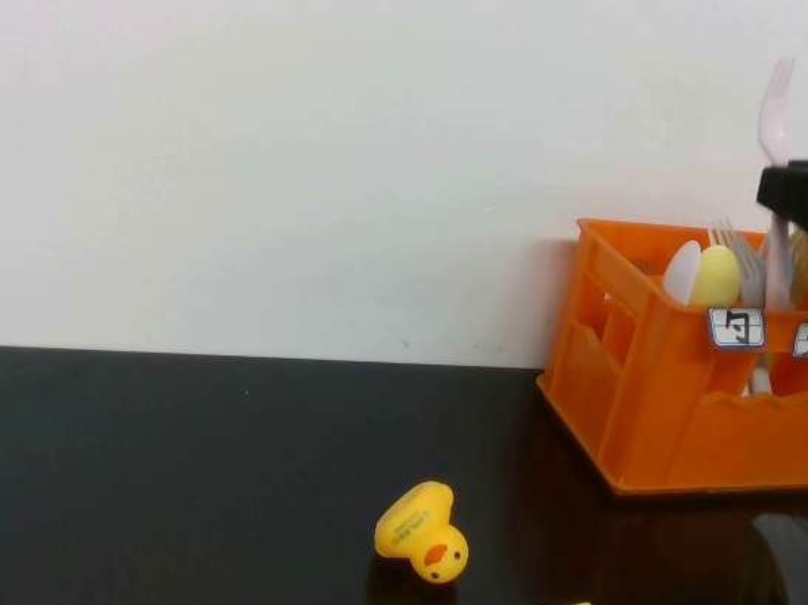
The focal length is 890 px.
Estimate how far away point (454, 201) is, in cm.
61.4
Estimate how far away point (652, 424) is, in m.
0.54
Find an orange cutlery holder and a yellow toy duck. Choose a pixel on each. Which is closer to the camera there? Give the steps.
Orange cutlery holder: at (638, 379), depth ≈ 53.5 cm
Yellow toy duck: at (415, 530), depth ≈ 45.0 cm
Compare the depths: 45.0 < 53.5
Answer: yellow toy duck
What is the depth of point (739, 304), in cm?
54.5
